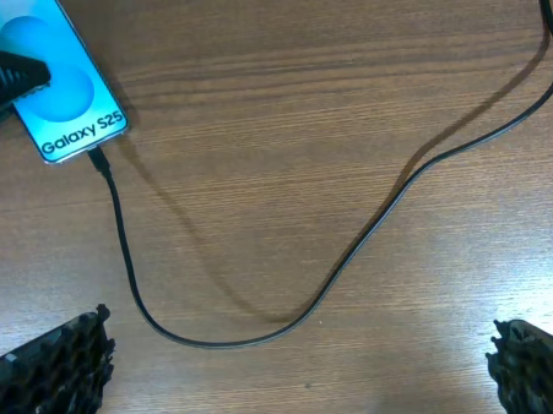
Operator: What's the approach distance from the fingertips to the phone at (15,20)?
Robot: approximately 0.267 metres
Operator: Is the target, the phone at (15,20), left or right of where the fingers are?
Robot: left
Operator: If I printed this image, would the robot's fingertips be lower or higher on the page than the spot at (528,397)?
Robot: higher
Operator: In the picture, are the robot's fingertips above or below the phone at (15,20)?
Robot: below
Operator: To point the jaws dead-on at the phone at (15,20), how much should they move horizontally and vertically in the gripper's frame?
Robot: 0.227 metres to the left, 0.066 metres up
